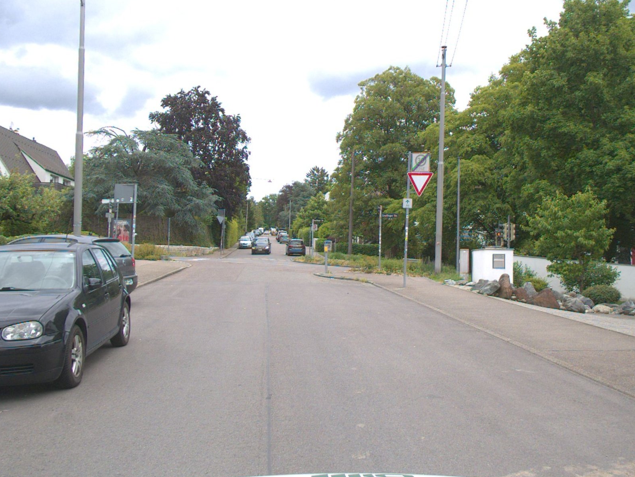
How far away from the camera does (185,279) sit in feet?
74.6

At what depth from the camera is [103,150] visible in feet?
169

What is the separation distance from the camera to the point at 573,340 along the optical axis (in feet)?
32.7

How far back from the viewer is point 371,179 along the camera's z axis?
2222 inches

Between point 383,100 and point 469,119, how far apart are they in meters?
14.4

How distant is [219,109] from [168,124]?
6.12 meters

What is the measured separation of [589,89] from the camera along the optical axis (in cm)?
2956

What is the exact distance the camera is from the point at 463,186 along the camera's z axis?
42.6 m

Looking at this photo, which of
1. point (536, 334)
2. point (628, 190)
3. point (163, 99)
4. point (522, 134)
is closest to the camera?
point (536, 334)

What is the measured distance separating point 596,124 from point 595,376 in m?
27.9

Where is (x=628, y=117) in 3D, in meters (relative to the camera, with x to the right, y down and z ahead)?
(13.92, -5.14, 28.63)

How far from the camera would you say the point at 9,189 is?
24063mm

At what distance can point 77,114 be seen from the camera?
72.0 ft

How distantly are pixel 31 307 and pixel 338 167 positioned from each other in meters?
56.5

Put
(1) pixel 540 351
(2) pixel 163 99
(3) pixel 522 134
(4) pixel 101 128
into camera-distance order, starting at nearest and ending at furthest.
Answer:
(1) pixel 540 351
(3) pixel 522 134
(4) pixel 101 128
(2) pixel 163 99

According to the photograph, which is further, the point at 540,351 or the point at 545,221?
the point at 545,221

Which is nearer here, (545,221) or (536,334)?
(536,334)

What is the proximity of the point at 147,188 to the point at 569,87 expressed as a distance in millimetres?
34355

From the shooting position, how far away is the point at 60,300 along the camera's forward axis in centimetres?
663

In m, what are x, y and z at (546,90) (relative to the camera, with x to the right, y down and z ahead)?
(10.94, -6.72, 30.63)

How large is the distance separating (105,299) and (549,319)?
8.80 meters

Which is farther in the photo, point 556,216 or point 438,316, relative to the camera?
point 556,216

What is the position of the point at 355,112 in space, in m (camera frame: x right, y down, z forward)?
(3.47, -11.01, 58.97)
